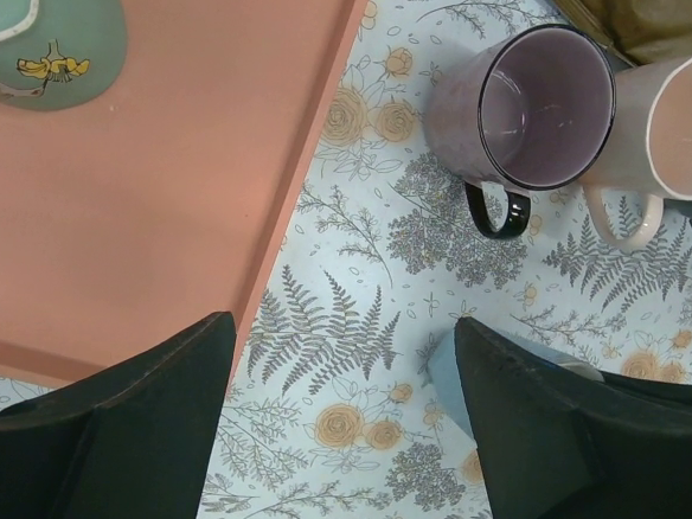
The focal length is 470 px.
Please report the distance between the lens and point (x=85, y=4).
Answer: Its depth is about 22.5 cm.
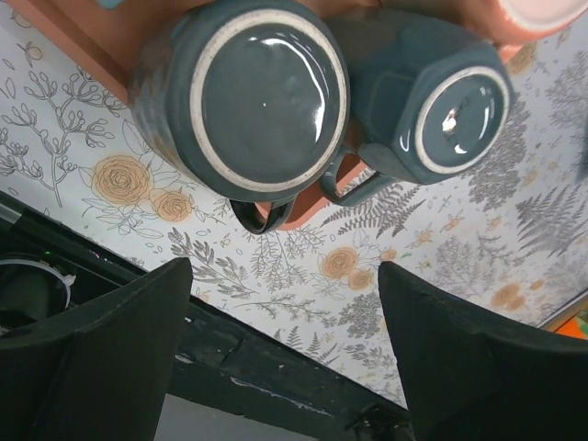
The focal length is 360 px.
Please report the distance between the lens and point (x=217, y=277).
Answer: Its depth is about 33.0 cm.
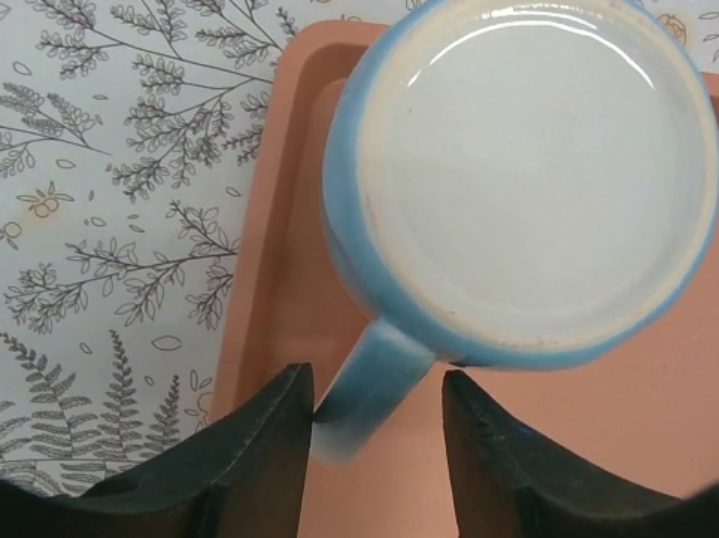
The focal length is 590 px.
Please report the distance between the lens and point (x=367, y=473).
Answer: Its depth is about 19.9 cm.
